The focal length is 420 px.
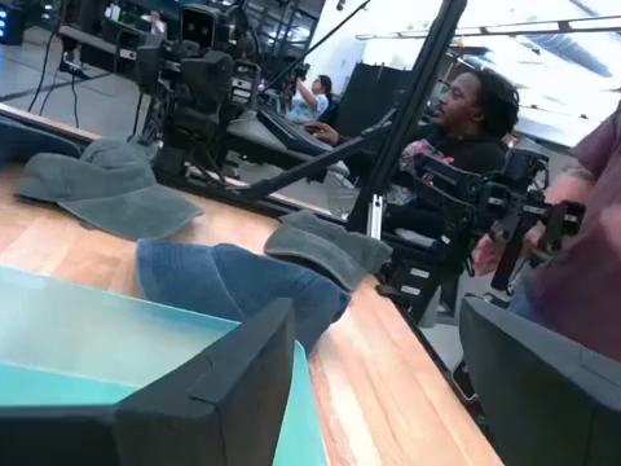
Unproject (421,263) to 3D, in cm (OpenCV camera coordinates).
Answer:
(24.0, 6.6, 89.3)

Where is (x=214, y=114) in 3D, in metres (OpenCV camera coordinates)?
(-0.158, -0.195, 0.701)

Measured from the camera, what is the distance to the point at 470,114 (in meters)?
1.48

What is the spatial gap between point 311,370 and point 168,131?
49.2cm

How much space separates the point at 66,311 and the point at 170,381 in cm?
26.5

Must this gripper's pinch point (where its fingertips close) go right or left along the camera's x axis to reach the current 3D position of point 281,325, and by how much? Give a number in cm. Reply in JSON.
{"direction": "left", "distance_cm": 2.2}

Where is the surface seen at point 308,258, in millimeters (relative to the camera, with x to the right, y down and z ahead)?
(-2, 35, 582)

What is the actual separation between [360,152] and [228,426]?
2.551 feet

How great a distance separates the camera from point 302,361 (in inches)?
12.37

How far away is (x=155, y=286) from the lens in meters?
0.39

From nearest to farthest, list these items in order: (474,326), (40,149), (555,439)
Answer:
(555,439) < (474,326) < (40,149)

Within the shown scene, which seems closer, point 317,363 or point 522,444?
point 522,444

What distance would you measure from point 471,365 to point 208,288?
33.9cm

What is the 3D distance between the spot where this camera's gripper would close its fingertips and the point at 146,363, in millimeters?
265

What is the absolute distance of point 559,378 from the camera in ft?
0.21

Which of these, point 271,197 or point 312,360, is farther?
point 271,197

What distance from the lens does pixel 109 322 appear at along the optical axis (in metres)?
0.30

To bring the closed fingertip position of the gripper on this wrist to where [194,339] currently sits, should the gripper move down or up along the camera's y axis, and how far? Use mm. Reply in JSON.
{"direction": "down", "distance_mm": 60}

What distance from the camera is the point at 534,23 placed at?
13.683 ft

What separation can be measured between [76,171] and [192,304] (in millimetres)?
252

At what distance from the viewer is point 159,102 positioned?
67.0 cm

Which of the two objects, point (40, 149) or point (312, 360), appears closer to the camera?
point (312, 360)

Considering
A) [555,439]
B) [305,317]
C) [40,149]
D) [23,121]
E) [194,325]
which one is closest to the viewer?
[555,439]

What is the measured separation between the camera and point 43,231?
45.4 centimetres

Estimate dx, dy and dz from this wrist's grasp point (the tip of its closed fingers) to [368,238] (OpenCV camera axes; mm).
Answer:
(78, -10, 571)

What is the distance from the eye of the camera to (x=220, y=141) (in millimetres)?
1095

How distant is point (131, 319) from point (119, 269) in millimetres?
158
